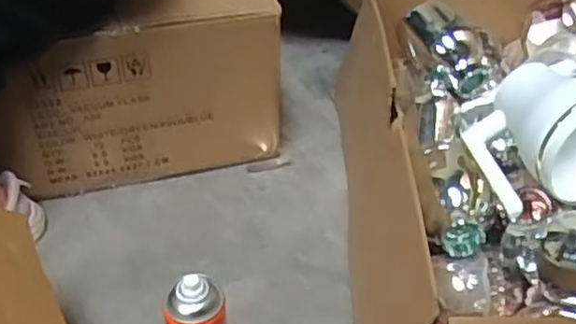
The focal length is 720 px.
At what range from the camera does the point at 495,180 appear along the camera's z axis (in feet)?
2.76

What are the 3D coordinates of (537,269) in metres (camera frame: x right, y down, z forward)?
(0.282, 0.122, 0.805)

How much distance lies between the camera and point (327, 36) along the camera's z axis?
4.425ft

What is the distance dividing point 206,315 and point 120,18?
47.2 centimetres

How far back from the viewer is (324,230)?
1041 millimetres

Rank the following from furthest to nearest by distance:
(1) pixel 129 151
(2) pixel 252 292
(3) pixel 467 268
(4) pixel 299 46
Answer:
1. (4) pixel 299 46
2. (1) pixel 129 151
3. (2) pixel 252 292
4. (3) pixel 467 268

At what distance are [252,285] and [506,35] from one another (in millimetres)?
593

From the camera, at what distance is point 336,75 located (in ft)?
4.23

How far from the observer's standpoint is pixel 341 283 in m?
0.97

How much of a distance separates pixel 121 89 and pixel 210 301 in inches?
15.10

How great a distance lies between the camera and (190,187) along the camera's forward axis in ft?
3.60

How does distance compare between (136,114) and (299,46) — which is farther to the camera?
(299,46)

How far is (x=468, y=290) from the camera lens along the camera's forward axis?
0.84m

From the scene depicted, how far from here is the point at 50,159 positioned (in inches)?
40.28

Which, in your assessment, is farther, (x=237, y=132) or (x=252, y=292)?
(x=237, y=132)

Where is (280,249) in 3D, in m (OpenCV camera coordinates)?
(-0.011, 0.125, 1.016)

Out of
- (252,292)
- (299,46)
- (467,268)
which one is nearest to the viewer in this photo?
(467,268)

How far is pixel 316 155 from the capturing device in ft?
3.71

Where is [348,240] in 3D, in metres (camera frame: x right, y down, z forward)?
(0.087, 0.114, 1.033)

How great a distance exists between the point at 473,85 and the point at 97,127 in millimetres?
542

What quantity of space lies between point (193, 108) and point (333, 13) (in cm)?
38.8

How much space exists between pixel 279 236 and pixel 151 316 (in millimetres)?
224
